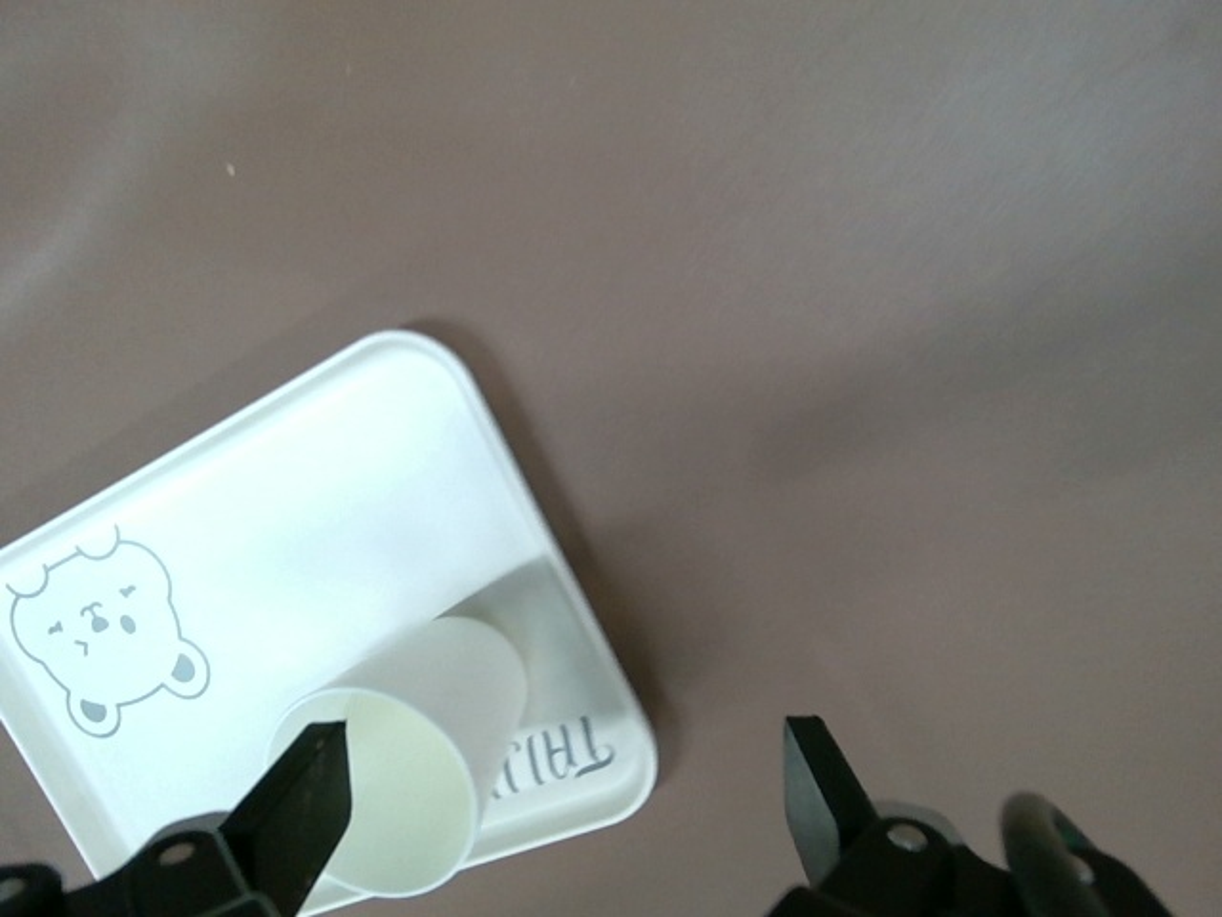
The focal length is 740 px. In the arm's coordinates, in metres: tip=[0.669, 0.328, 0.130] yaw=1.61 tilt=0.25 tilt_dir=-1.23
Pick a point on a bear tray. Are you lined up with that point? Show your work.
Bear tray: at (289, 554)
Spot straight below the gripper: (663, 554)
Gap right in the picture ≈ -0.159 m
Gap up in the picture ≈ -0.008 m
Picture right, in the arm's axes = (cos(yaw), sin(yaw)) = (cos(1.61), sin(1.61)) = (-0.039, 0.999)
Picture up, in the arm's axes = (-sin(yaw), cos(yaw)) = (-0.999, -0.039)
Move = gap right × picture right + gap up × picture up = -0.159 × (-0.039, 0.999) + (-0.008) × (-0.999, -0.039) = (0.014, -0.159) m
Target = tip + move = (0.669, 0.328) + (0.014, -0.159) = (0.683, 0.169) m
Distance to move = √(0.014² + (-0.159)²) = 0.160 m
Lined up (within 0.02 m)? 0.160 ≥ 0.02, so no
